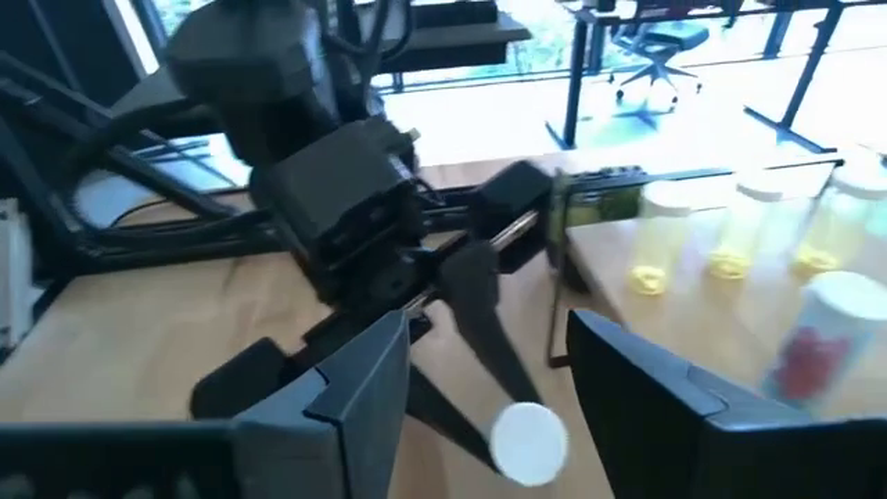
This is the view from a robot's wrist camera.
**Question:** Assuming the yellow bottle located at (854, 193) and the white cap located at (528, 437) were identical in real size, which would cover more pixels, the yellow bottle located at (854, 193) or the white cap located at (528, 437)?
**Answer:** the white cap

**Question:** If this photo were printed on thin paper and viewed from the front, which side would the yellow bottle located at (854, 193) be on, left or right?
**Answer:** right

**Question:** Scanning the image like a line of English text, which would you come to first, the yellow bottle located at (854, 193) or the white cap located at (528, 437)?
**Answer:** the white cap

